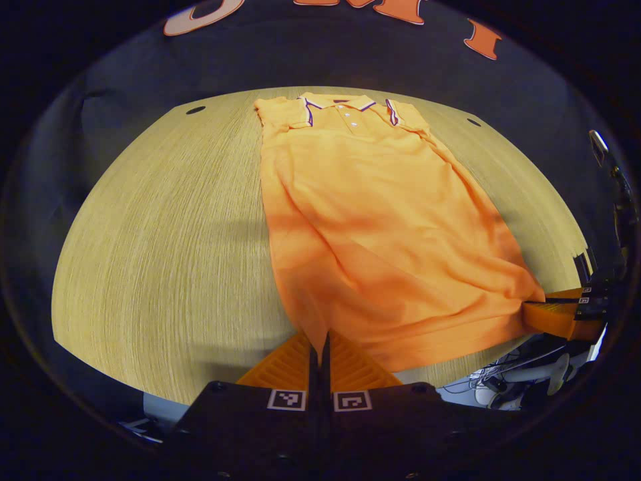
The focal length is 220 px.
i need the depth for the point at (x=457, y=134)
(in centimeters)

Maybe 34.5 cm.

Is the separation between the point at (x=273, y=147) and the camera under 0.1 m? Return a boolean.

false

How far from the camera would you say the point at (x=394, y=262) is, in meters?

I'd estimate 0.162 m.

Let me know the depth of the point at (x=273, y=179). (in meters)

That's 0.214 m.

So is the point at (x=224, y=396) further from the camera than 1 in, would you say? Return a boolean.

true

